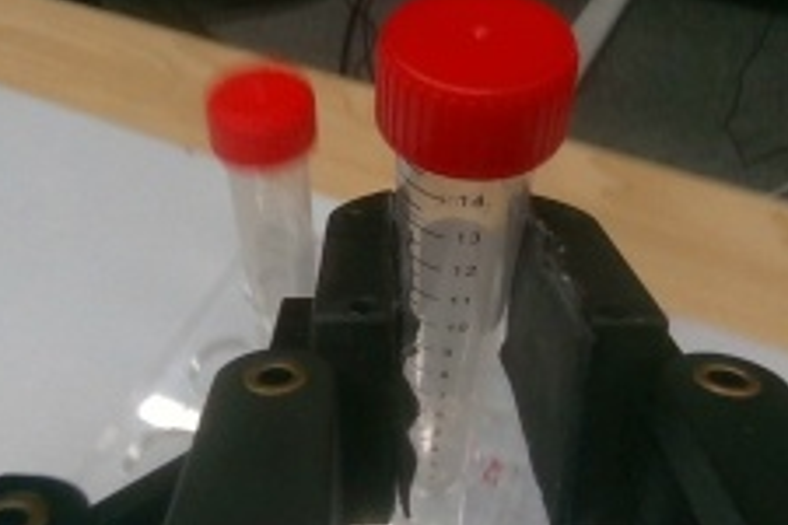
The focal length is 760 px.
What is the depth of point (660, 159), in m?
1.244
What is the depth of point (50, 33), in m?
0.434
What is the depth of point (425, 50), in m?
0.065
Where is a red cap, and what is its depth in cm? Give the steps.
Location: (478, 78)
Edge pixels: (376, 82), (576, 82)
Size in pixels = 576 − 376 = 200 px
Physical size ≈ 1.7 cm
Depth = focal length × physical size ÷ size in pixels = 760 × 1.7 ÷ 200 = 6.5 cm
